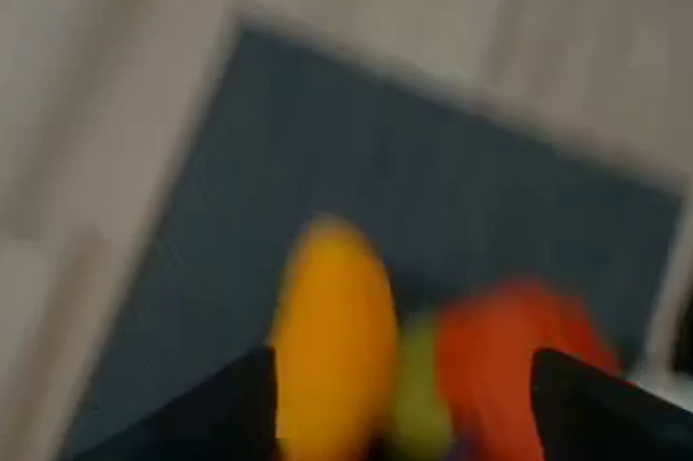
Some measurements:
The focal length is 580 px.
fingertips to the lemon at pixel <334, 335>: 0.12 metres
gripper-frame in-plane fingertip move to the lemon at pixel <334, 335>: left by 0.02 metres, then down by 0.04 metres
